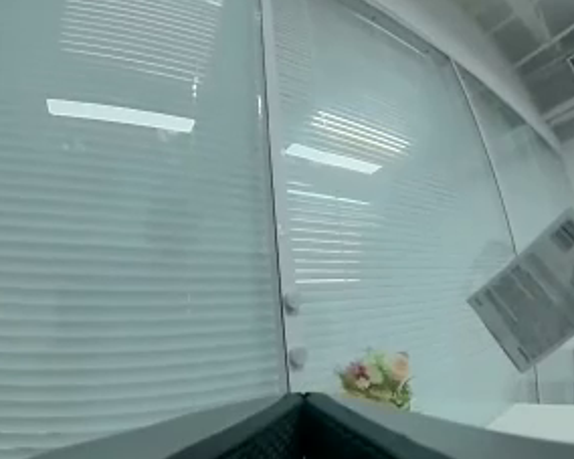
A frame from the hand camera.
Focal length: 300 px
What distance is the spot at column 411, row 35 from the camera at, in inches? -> 46.9 inches.
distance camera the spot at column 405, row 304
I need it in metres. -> The depth is 0.670 metres.
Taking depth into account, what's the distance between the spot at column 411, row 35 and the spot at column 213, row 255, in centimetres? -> Estimated: 134.2 centimetres.
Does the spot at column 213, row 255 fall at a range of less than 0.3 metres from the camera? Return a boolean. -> False
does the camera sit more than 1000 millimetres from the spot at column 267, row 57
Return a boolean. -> False
